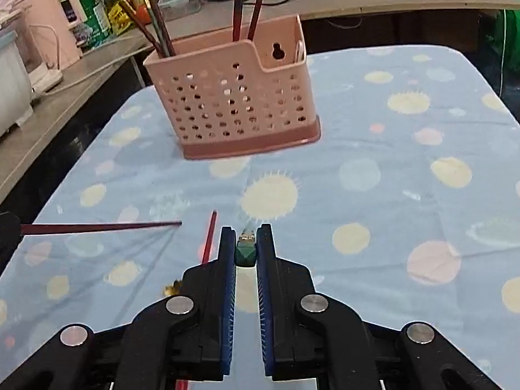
Work out which of the pink basket and the green chopstick is closer to the camera. -> The green chopstick
Is the pink basket's width under 310 mm? -> Yes
